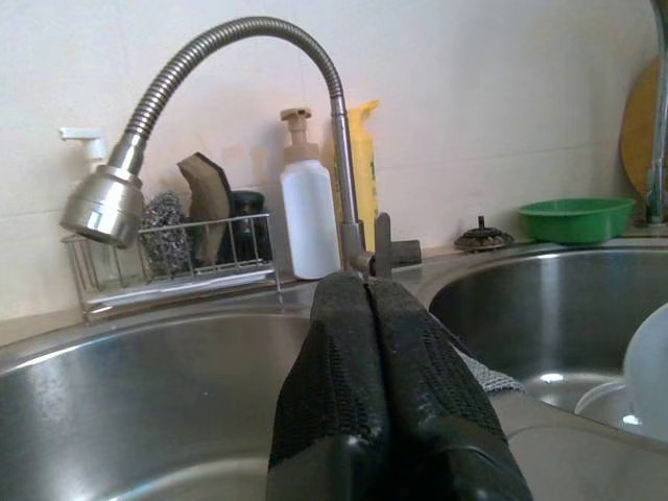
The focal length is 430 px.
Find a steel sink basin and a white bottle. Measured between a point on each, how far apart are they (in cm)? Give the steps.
Steel sink basin: at (153, 409), depth ≈ 39.7 cm
White bottle: at (305, 177), depth ≈ 46.2 cm
Gap across the image ≈ 26.6 cm
Depth gap = 46.2 - 39.7 = 6.5 cm
Total distance = √(gap across the image² + depth gap²) = √(26.6² + 6.5²) = 27.4 cm
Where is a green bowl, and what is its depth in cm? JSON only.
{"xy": [592, 229], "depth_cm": 50.8}
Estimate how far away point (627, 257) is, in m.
0.494
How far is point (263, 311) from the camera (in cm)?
42.0
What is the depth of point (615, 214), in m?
0.503
